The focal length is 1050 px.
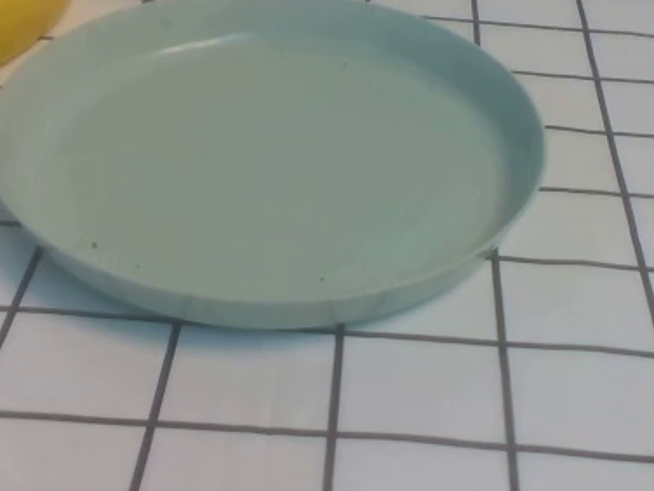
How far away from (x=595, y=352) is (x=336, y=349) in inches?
3.09

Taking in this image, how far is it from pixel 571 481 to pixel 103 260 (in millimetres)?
158

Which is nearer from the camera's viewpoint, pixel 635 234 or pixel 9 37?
pixel 635 234

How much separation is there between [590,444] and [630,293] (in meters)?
0.067

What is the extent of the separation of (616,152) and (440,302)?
11.3cm

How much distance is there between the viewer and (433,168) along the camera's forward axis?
14.91 inches

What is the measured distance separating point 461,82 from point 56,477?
22.2cm

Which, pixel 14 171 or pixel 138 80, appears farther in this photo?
pixel 138 80

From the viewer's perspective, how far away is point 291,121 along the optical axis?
1.307 ft

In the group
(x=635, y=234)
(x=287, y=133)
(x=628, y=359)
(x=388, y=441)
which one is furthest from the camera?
(x=287, y=133)

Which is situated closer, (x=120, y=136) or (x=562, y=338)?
(x=562, y=338)

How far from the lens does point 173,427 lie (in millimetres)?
288

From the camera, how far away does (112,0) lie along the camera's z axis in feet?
1.542

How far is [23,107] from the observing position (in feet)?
1.246

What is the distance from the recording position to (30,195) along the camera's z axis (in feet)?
1.169

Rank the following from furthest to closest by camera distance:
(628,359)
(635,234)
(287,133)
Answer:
(287,133), (635,234), (628,359)

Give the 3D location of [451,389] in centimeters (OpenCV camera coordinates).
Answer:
(3.6, 4.1, 30.2)

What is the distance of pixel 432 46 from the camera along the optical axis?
1.391ft

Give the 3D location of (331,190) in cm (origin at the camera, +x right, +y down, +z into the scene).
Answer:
(0.2, -1.9, 36.7)

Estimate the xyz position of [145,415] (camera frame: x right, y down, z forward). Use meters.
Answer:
(-0.050, 0.047, 0.291)

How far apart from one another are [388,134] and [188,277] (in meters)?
0.105

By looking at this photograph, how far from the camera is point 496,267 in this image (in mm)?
343

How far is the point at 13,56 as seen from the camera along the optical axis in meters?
0.425
